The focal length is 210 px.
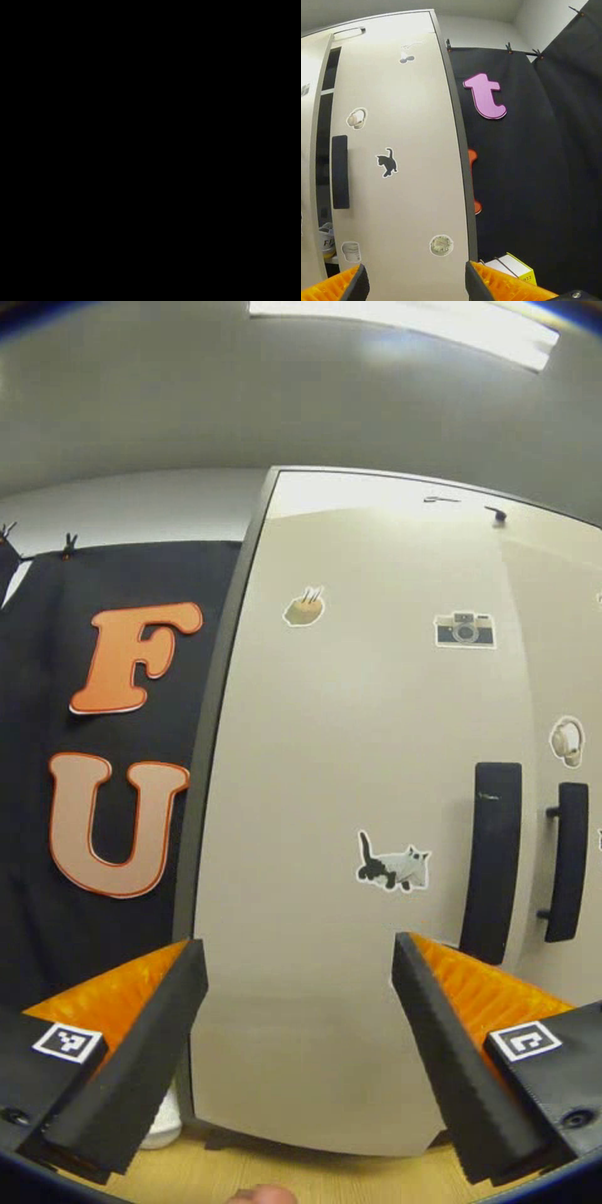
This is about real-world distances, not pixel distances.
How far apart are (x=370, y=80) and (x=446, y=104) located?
0.634 feet

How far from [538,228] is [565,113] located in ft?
2.07

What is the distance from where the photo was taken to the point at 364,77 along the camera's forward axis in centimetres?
44.0

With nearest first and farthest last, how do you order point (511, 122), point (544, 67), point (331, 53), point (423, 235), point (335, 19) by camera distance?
point (423, 235) → point (331, 53) → point (511, 122) → point (544, 67) → point (335, 19)

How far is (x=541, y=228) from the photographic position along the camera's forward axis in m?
0.77

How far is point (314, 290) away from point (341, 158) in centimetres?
30.2

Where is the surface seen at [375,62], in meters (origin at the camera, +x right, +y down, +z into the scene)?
(-0.180, -0.260, 0.458)

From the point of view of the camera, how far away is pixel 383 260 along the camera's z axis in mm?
332

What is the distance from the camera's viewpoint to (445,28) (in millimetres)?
1733

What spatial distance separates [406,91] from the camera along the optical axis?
43.3 centimetres

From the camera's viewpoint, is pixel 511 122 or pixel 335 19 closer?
pixel 511 122

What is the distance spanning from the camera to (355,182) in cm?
36.7

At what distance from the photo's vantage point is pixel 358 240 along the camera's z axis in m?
0.34

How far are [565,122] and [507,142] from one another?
0.36m

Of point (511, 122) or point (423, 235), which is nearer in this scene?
point (423, 235)

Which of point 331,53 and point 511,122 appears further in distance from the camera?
point 511,122

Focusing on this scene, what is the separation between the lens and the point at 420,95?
0.43 metres

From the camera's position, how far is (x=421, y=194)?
374 mm

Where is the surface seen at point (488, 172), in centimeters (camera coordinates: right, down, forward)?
(15.5, 10.3, 85.1)

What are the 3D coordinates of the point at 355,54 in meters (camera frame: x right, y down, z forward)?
(-0.244, -0.310, 0.468)

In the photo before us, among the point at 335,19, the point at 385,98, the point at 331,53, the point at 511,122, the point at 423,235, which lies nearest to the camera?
the point at 423,235

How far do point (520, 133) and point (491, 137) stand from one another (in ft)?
0.48

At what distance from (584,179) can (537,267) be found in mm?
471
